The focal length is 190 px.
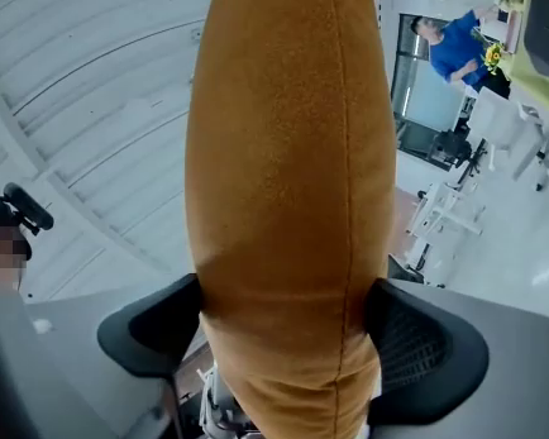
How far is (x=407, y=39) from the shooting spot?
239.2 cm

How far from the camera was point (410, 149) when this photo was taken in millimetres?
4128

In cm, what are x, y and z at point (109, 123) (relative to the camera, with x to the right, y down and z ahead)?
(-128.6, -67.8, 110.5)

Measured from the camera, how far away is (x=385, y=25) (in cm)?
228.7

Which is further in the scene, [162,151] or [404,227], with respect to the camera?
[404,227]

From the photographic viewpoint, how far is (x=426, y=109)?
3.140 meters

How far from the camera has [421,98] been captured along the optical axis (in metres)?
3.062

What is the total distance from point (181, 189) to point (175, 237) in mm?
662

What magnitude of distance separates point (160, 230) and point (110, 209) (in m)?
0.619

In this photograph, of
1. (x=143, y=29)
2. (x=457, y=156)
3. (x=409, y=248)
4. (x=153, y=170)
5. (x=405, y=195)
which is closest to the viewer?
(x=143, y=29)

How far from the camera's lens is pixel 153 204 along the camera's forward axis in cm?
180.5

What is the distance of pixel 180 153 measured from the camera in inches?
66.45

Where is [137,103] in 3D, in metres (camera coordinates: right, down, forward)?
(-0.908, -0.713, 0.958)

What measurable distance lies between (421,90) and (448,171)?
2.017 m

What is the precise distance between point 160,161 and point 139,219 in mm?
659

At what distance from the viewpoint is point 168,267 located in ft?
8.015

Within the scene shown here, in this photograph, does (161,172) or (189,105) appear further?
(161,172)

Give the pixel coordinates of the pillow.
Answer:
[289, 160]
